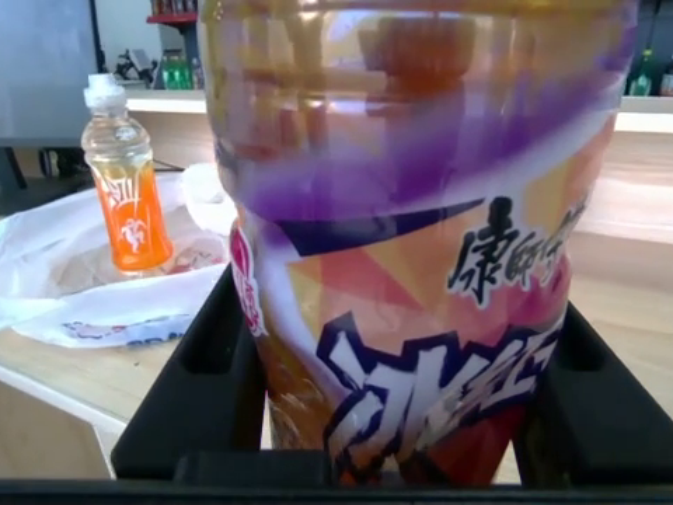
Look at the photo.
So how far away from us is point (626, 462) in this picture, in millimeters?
63 mm.
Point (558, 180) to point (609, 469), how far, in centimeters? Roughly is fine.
4 cm.
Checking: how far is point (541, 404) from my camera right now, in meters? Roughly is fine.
0.08 m.
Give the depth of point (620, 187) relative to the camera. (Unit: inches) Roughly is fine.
22 in.
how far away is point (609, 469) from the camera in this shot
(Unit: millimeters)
63 mm.
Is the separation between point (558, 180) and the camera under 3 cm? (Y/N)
N.
